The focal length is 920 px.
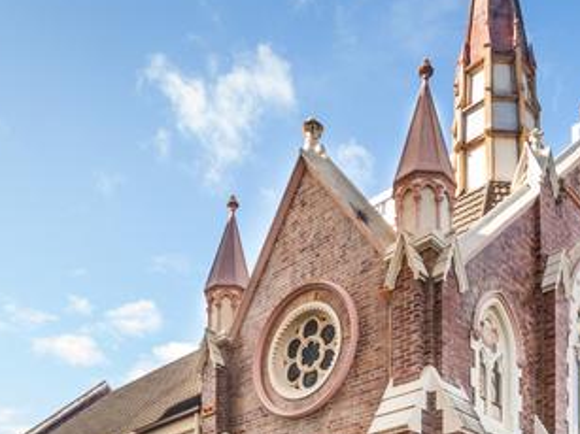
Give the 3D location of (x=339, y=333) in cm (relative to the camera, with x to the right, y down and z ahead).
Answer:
(94, 222, 1757)

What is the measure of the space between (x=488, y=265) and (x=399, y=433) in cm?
413

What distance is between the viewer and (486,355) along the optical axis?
1693 centimetres

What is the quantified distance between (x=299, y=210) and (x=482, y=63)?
8711mm

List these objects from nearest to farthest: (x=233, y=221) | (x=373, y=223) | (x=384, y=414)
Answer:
(x=384, y=414) → (x=373, y=223) → (x=233, y=221)

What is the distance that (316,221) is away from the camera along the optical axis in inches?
741

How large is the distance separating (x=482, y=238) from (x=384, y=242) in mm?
1882

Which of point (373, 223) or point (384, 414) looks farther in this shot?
point (373, 223)

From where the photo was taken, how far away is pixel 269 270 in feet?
64.7

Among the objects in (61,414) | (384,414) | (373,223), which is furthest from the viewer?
(61,414)

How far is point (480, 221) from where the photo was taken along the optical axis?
724 inches

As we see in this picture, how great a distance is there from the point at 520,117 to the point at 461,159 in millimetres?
1929

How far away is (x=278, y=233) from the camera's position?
19.7 meters

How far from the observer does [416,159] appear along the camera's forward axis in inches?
666

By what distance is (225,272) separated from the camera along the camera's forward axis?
21.8 metres

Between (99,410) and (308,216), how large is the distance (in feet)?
61.0

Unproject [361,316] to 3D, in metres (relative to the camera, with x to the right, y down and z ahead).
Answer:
(1.33, 1.84, 17.08)

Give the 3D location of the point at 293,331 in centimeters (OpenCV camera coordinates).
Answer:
(8, 235, 1896)

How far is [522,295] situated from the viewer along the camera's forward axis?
18189 mm

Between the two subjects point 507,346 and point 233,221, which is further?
point 233,221

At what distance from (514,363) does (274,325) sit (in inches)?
197

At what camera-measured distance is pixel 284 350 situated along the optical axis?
62.4ft
